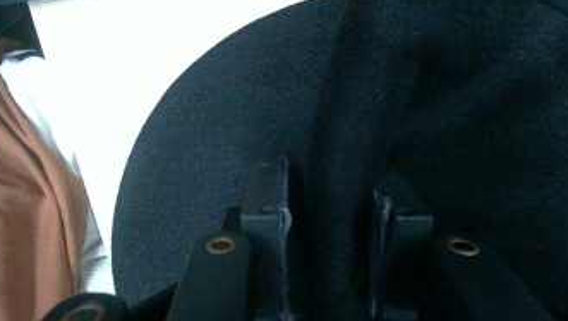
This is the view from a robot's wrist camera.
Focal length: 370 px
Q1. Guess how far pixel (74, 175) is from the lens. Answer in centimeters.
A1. 36.5

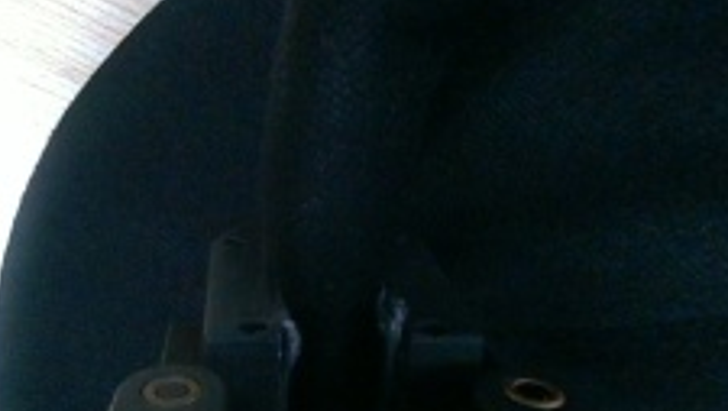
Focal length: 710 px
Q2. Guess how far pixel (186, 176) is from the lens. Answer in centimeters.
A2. 14.6

